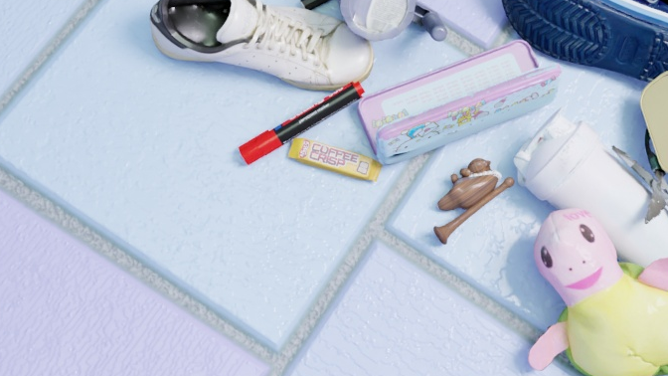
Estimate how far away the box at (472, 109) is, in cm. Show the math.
Edge pixels: (366, 135), (557, 64)
Physical span ≈ 21.8 cm
Apparent span = sqrt((557 - 366)^2 + (135 - 64)^2) = 204 px
Focal length ≈ 910 px
Depth = focal length * physical span / apparent span = 910 * 21.8 / 204 = 97.2 cm
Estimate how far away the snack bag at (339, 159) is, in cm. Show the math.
Edge pixels: (289, 146), (379, 172)
Physical span ≈ 10.0 cm
Apparent span = sqrt((379 - 289)^2 + (172 - 146)^2) = 94 px
Depth = focal length * physical span / apparent span = 910 * 10.0 / 94 = 96.8 cm
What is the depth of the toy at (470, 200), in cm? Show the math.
Edge pixels: (438, 241), (512, 177)
Physical span ≈ 10.4 cm
Apparent span = sqrt((512 - 438)^2 + (241 - 177)^2) = 98 px
Depth = focal length * physical span / apparent span = 910 * 10.4 / 98 = 96.6 cm
